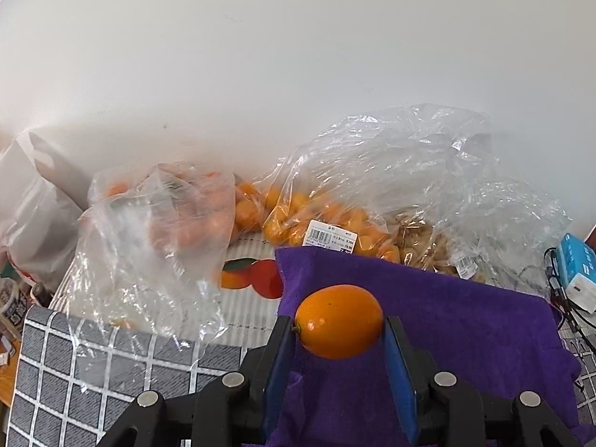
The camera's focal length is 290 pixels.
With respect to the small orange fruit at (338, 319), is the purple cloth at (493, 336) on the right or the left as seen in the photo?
Right.
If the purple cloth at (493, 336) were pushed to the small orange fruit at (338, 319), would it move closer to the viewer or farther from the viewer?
Closer.
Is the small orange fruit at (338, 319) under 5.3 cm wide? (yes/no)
Yes.
